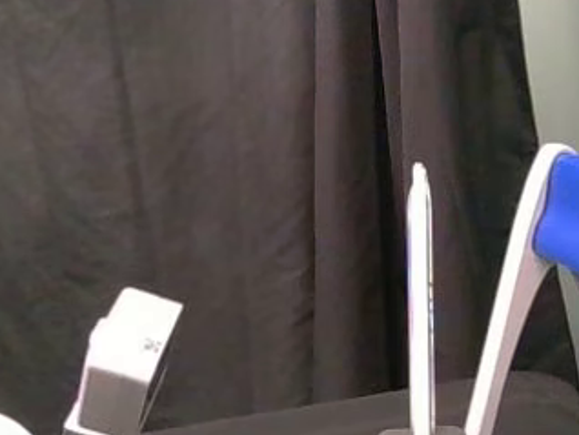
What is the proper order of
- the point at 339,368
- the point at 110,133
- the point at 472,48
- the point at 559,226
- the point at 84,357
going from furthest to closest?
the point at 84,357 → the point at 110,133 → the point at 339,368 → the point at 472,48 → the point at 559,226

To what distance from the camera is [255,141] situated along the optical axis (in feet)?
3.805

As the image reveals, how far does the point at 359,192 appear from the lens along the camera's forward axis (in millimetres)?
1030

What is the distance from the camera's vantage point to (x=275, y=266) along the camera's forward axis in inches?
45.63

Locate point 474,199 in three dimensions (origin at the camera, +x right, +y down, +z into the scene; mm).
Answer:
(242, -24, 916)

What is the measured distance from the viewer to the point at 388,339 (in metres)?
1.080

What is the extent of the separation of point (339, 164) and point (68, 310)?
0.607m

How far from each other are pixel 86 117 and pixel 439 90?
65.4 centimetres

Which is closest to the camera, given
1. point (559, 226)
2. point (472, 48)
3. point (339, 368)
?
point (559, 226)

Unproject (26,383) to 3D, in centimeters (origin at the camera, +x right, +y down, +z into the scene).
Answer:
(-47.7, 30.3, 139.2)

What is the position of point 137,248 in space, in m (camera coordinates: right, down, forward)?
(-0.257, 0.052, 1.277)

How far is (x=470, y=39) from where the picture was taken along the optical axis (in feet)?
3.030

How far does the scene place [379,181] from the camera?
103.2 cm

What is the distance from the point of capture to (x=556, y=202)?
457mm

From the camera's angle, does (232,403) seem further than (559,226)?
Yes

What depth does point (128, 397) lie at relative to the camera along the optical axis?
0.261 metres

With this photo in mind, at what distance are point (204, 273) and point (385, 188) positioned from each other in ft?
1.247

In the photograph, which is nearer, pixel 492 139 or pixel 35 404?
pixel 492 139

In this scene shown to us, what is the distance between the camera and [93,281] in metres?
1.312

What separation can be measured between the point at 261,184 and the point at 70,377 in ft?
1.739

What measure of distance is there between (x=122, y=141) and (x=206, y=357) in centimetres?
39.9

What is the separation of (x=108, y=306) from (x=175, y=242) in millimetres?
178

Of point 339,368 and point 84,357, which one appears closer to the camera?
point 339,368
